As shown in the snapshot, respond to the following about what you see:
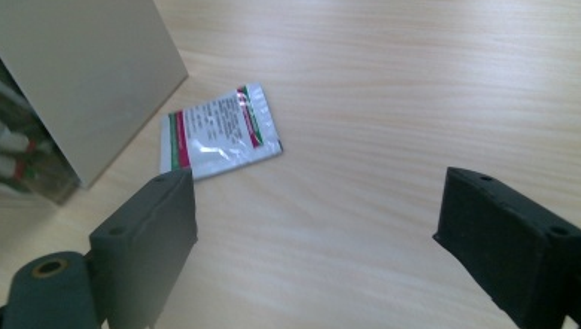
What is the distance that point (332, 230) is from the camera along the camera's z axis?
181mm

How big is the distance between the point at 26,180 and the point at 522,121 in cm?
31.3

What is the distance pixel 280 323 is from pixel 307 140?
11.6 centimetres

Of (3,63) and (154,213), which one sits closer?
(154,213)

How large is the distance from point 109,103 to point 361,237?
18.9 centimetres

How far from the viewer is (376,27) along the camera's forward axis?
287mm

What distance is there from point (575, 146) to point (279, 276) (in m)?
0.187

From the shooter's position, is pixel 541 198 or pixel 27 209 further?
pixel 27 209

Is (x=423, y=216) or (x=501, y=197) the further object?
(x=423, y=216)

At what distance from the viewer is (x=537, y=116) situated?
205mm

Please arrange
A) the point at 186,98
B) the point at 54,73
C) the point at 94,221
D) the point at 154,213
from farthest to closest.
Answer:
the point at 186,98 > the point at 94,221 > the point at 54,73 > the point at 154,213

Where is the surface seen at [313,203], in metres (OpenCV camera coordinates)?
(0.014, 0.023, 0.193)

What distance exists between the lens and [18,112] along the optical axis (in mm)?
180

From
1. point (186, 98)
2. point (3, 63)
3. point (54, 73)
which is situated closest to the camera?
point (3, 63)

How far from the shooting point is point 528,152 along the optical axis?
191mm

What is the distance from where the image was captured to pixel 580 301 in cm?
6.4

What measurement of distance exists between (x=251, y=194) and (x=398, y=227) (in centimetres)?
8.9

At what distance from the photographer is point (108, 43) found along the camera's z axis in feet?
0.687

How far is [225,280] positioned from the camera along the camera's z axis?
0.569 ft

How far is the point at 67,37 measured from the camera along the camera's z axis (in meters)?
0.186

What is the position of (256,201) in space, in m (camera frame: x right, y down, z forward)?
(-0.021, 0.023, 0.200)

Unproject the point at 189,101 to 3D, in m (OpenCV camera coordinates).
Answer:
(-0.082, -0.051, 0.265)

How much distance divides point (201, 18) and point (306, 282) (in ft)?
0.966
